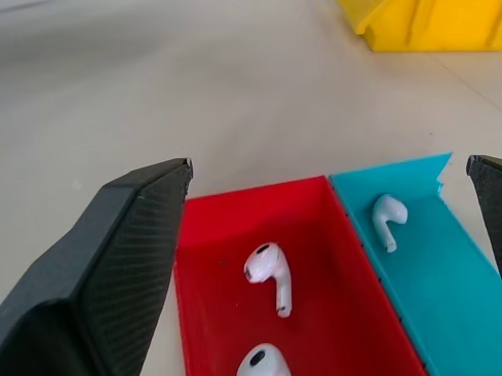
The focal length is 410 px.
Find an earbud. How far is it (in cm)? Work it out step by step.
Pixel: (267, 263)
Edge pixels: (254, 252), (291, 295)
Span in pixels = √((291 - 254)² + (295 - 252)²) = 57 px
True span ≈ 2.8 cm
Distance = focal length × true span / span in pixels = 410 × 2.8 / 57 = 20.1 cm
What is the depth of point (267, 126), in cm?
29.7
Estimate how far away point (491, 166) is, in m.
0.09
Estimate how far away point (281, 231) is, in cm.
23.4
